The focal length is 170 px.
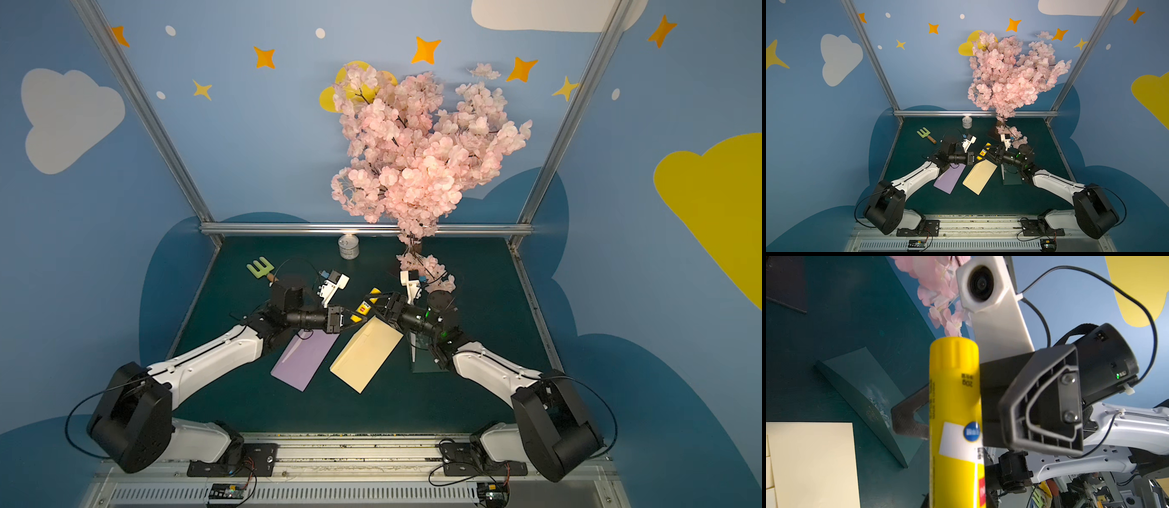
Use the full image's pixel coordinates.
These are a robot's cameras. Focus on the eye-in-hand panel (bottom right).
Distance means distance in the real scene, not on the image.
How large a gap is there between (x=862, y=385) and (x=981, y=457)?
299 mm

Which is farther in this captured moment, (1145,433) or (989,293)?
(1145,433)

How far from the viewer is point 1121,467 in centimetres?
36.7

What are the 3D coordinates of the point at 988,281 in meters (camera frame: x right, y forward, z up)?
(0.015, 0.129, 0.067)

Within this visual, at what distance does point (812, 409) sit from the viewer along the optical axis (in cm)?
22.3

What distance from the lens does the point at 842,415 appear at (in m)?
0.25

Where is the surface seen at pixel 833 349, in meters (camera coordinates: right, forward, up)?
(-0.230, 0.283, 0.051)

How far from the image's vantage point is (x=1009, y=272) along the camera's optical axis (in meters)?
0.13

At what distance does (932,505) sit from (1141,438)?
38.4 centimetres

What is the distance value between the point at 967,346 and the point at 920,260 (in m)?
0.13

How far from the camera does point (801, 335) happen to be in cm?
25.0

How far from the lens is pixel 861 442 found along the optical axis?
0.26 m

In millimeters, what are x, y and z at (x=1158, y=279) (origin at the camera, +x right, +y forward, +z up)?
(486, 485, 244)

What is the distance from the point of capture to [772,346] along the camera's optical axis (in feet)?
0.70

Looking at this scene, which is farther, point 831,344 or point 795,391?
point 831,344

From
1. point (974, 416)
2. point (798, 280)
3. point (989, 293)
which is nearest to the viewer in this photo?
point (974, 416)

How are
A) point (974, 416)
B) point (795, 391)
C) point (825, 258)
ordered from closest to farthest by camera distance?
point (974, 416) → point (795, 391) → point (825, 258)

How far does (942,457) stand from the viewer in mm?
69

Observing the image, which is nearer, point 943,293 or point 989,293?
point 989,293

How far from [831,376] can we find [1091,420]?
1.415ft

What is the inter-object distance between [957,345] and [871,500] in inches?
10.77

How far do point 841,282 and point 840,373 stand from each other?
207 mm

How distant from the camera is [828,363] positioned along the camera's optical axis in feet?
0.87
